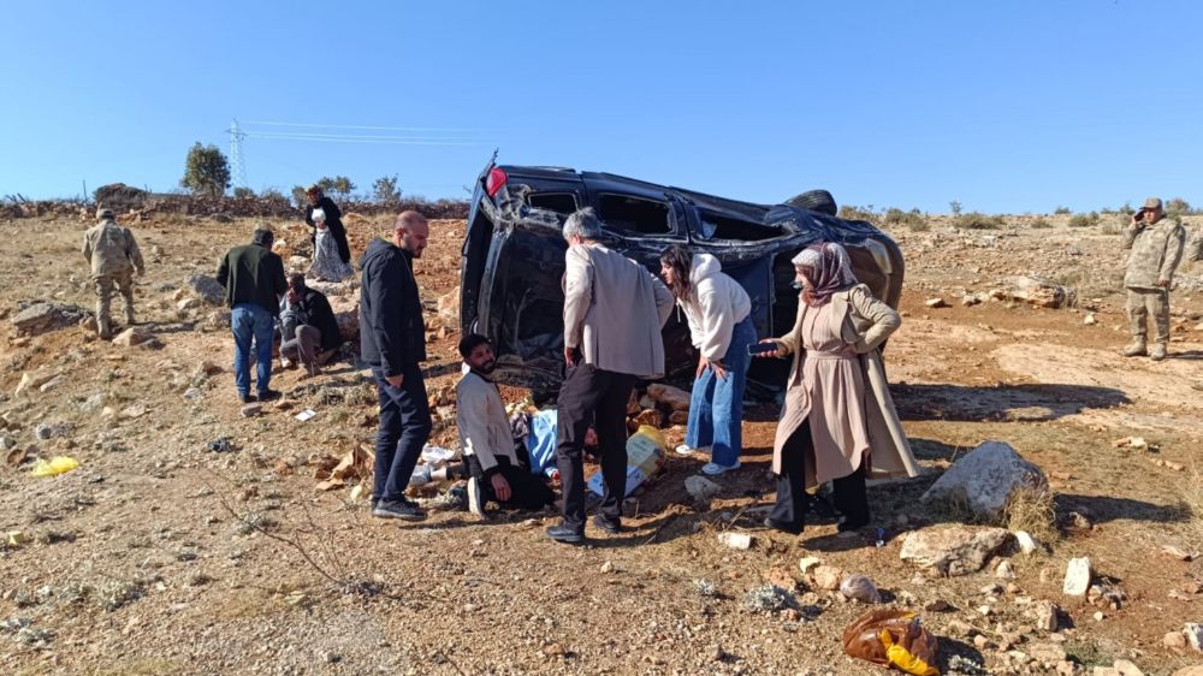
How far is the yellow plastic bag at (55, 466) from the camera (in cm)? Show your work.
Edge pixels: (32, 473), (79, 462)
Physical span ≈ 37.2 cm
Span in the image = √((79 - 32)² + (473 - 462)²) = 48 px
Focal length ≈ 800 px
Depth = focal length · physical span / span in the image = 800 · 37.2 / 48 = 620.0 cm
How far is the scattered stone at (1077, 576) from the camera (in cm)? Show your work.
Edge pixels: (1077, 557), (1077, 597)
Physical span ≈ 18.0 cm
Span in the image = 597 - 557 = 40 px
Depth = focal length · physical span / span in the image = 800 · 18.0 / 40 = 360.0 cm
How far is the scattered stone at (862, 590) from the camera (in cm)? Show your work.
Edge pixels: (839, 586), (881, 595)
Physical span ≈ 19.9 cm
Span in the image = √((881 - 839)² + (595 - 586)²) = 43 px
Depth = focal length · physical span / span in the image = 800 · 19.9 / 43 = 370.2 cm
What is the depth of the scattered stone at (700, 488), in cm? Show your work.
Edge pixels: (684, 487), (721, 487)
Physical span ≈ 23.3 cm
Span in the image = 721 - 684 = 37 px
Depth = focal length · physical span / span in the image = 800 · 23.3 / 37 = 503.8 cm
